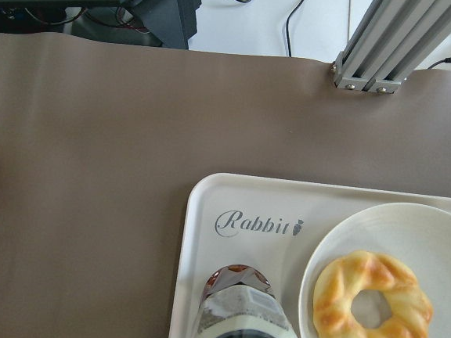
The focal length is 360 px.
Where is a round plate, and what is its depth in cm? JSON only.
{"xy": [423, 236], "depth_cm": 34.6}
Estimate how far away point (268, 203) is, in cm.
36.8
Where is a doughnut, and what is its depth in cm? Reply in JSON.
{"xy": [401, 336], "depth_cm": 31.0}
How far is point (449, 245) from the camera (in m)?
0.34
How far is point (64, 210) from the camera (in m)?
0.38
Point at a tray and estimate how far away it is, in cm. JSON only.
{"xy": [261, 223], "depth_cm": 36.4}
